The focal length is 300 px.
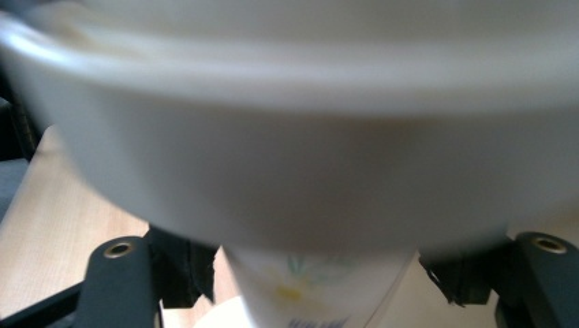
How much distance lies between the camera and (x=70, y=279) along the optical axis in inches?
8.25

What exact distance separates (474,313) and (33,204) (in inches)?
14.66

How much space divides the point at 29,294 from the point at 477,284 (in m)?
0.263

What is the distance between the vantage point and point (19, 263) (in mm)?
220

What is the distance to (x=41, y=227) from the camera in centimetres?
24.9

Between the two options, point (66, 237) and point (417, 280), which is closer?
point (417, 280)

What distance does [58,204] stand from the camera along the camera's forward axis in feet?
0.893

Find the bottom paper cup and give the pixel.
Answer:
(317,290)

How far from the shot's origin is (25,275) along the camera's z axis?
0.695 ft

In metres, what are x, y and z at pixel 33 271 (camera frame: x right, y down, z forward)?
(-0.186, 0.078, 0.215)

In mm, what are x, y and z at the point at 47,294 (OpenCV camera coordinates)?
(-165, 89, 201)

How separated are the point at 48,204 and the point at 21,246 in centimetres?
5.0

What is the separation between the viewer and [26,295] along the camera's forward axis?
20.0 centimetres

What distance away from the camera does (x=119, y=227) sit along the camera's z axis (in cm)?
25.0

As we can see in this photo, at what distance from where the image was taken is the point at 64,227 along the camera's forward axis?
250 mm

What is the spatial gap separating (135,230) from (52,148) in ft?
0.654
